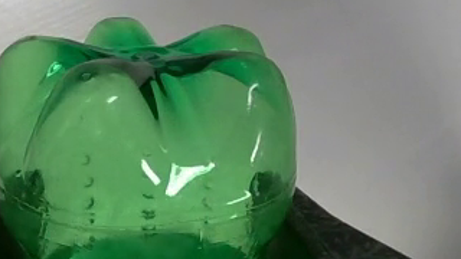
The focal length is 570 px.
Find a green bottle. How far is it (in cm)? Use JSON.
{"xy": [144, 202], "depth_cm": 10.1}
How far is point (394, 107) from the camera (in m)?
0.414
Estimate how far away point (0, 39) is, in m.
0.308
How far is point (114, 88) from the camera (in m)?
0.103
